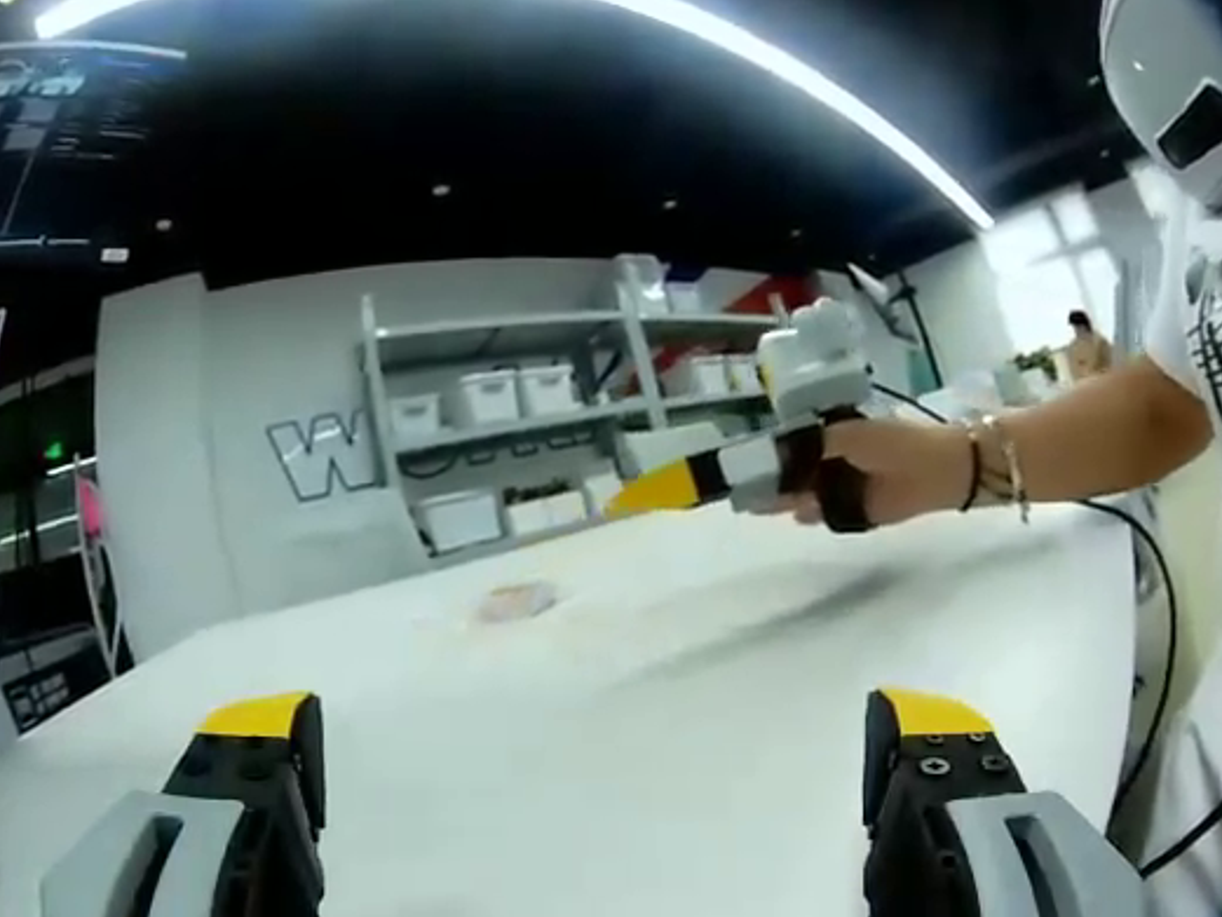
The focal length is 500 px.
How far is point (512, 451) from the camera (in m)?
3.53
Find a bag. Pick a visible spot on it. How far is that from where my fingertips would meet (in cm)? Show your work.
Where the fingertips would meet: pixel (581, 674), depth: about 12.4 cm
Bag: pixel (517, 603), depth: about 48.5 cm
Ahead = object depth - fingertip depth = 48.5 - 12.4 = 36.1 cm
Right of the fingertips: about -7.2 cm
Down from the fingertips: about 7.1 cm
Straight-line distance = sqrt(ahead^2 + right^2 + down^2) = sqrt(36.1^2 + (-7.2)^2 + 7.1^2) = 37.5 cm
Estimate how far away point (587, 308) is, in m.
3.93
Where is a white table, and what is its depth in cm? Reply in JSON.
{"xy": [606, 718], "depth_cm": 21.4}
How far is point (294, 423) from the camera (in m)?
2.76
